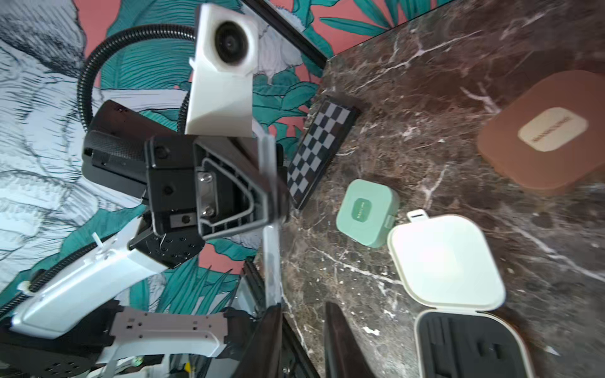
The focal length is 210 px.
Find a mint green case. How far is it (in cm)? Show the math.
Position in the image: (370, 203)
Opposite edges: (357, 241), (378, 184)
Size in pixels = sqrt((378 - 357)^2 + (241 - 184)^2) = 61 px
True size: about 10.4 cm
Distance from the camera = focal length * true size / size in pixels = 210 * 10.4 / 61 = 35.8 cm
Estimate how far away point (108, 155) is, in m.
0.175
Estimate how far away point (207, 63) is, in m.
0.136
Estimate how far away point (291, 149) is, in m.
0.791
